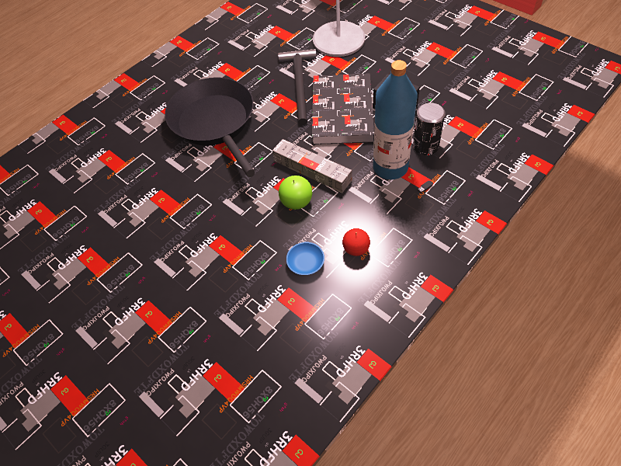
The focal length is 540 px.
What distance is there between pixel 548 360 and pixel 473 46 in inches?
39.59

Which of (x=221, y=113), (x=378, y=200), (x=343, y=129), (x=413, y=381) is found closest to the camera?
(x=378, y=200)

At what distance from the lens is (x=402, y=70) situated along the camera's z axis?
108.5cm

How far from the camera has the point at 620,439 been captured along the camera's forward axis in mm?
1587

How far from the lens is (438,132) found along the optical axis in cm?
129.4

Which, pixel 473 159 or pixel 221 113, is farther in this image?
pixel 221 113

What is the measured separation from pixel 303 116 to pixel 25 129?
1.69 m

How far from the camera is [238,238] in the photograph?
1260 mm

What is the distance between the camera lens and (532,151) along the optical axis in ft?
4.41

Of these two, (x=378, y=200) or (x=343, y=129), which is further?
(x=343, y=129)

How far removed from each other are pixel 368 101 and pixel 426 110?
21.2cm

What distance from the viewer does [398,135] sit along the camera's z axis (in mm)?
1198

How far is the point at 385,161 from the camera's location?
4.184 ft

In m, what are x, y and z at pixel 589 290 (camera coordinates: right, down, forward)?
(0.958, 0.199, 1.853)

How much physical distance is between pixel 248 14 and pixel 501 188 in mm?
996

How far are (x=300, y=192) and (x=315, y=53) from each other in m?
0.55

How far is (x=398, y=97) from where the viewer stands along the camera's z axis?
112.1 centimetres

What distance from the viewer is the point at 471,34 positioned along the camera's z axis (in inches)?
63.30

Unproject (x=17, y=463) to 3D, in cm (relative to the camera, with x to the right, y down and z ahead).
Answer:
(-55.0, 43.2, 101.4)

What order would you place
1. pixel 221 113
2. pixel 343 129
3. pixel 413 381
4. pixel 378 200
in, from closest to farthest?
pixel 378 200 → pixel 343 129 → pixel 221 113 → pixel 413 381

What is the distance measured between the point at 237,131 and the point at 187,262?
1.269 ft

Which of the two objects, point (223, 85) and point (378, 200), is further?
point (223, 85)

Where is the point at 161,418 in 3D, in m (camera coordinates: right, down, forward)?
(-0.288, 0.357, 1.042)
